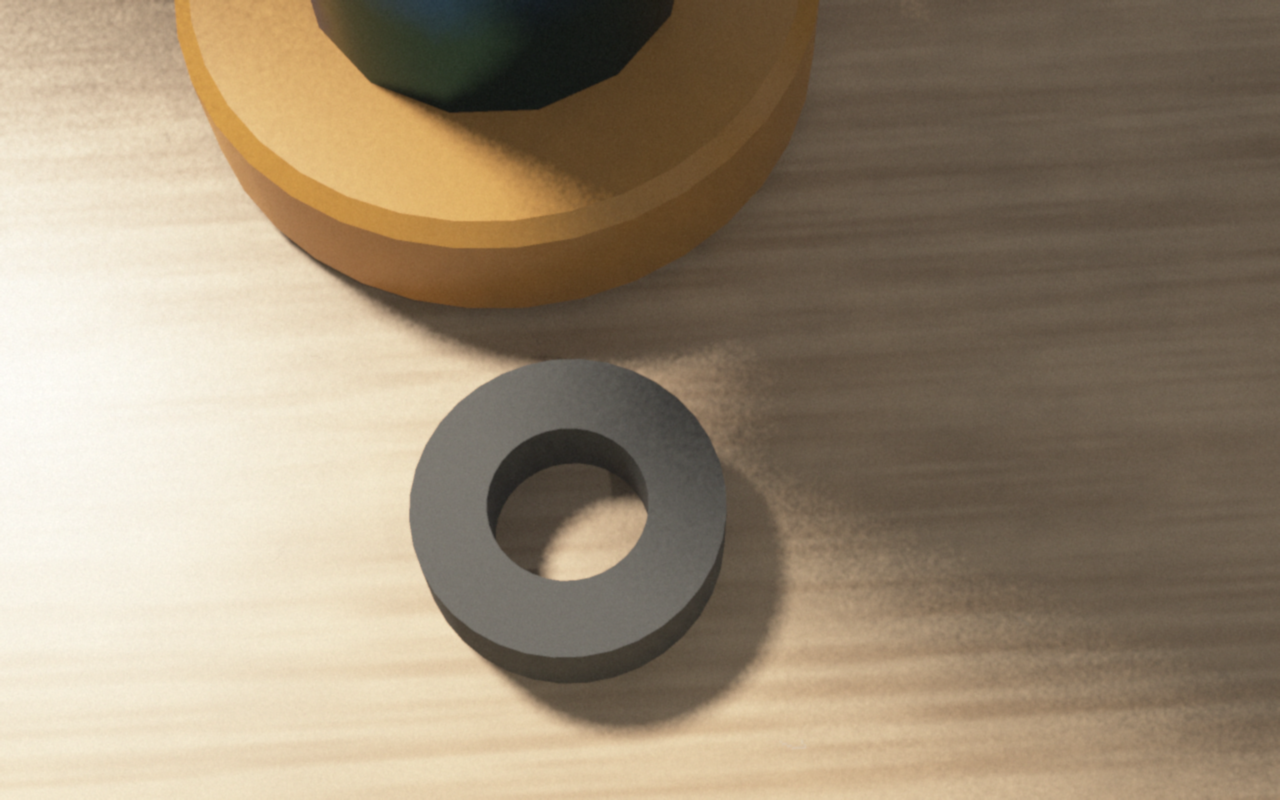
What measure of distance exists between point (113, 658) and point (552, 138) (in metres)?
0.138

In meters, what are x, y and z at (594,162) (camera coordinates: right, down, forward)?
(-0.009, -0.048, 0.374)

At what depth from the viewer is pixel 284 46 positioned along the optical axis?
38.7cm

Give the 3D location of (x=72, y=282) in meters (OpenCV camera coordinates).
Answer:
(-0.125, -0.026, 0.405)

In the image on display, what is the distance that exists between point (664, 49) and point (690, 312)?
5.7cm

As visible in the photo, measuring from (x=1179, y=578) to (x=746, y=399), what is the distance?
0.096m

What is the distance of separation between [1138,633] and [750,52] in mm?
143

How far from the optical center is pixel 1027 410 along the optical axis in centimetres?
38.7

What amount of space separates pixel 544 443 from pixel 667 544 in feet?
0.115

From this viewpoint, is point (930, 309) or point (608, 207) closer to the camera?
point (608, 207)

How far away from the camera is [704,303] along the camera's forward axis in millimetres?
399

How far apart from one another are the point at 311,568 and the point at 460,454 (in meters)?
0.041

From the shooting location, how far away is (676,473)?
0.363 m

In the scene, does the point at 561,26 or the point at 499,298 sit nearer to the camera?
the point at 561,26

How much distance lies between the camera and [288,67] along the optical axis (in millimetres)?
385

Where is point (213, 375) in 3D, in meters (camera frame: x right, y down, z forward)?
(-0.092, -0.005, 0.395)

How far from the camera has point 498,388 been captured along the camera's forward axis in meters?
0.371

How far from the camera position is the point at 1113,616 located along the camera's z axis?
1.210 ft

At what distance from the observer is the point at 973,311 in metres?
0.397

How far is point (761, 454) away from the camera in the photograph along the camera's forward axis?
0.385 m
